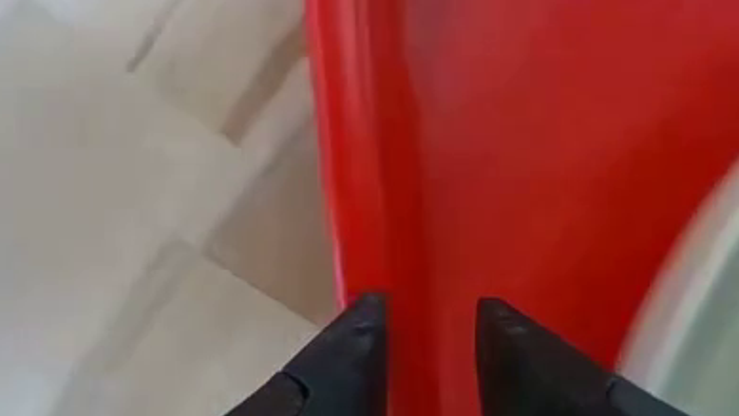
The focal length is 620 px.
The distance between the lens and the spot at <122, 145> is 12.0 cm.
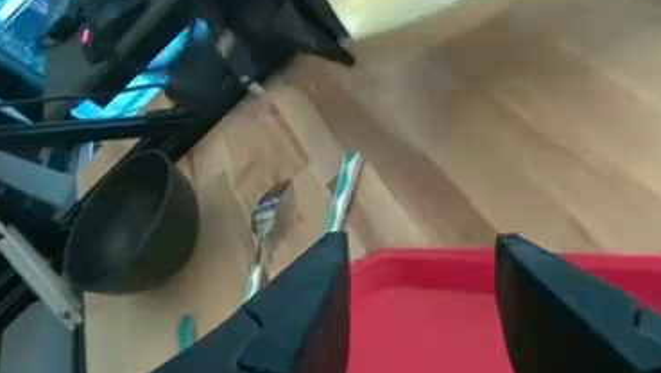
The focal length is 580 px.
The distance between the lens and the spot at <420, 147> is 47.9 cm.
